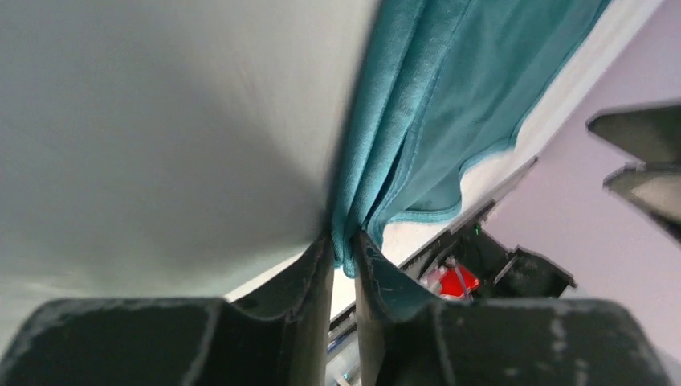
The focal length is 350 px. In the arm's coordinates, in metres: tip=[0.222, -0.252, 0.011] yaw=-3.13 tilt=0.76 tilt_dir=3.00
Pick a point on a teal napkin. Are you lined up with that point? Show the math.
Teal napkin: pixel (450, 96)
Where the gripper would land, going straight down: (338, 235)
Gap right in the image ≈ 0.067 m
Gap up in the image ≈ 0.035 m
Image right, in the arm's axes = (cos(yaw), sin(yaw)) = (cos(-3.13), sin(-3.13)) = (-1.000, -0.012)
Image up, in the arm's axes = (-sin(yaw), cos(yaw)) = (0.012, -1.000)
Move = gap right * image right + gap up * image up = 0.067 * (-1.000, -0.012) + 0.035 * (0.012, -1.000) = (-0.067, -0.036) m
Target = tip + move = (0.222, -0.252) + (-0.067, -0.036) = (0.155, -0.288) m
Length of the move = sqrt((-0.067)^2 + (-0.036)^2) = 0.076 m
Lined up (within 0.02 m)? 0.076 >= 0.02, so no
